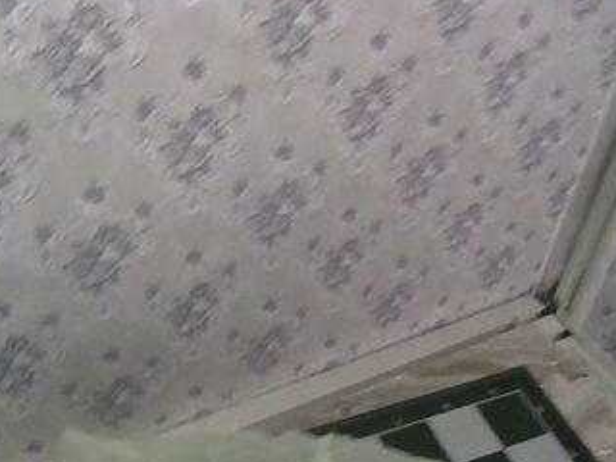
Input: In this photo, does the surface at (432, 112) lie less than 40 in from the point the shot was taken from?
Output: yes
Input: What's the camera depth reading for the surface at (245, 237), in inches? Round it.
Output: 19
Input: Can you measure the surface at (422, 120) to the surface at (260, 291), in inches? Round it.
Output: 6
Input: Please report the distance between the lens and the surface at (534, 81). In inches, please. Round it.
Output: 21
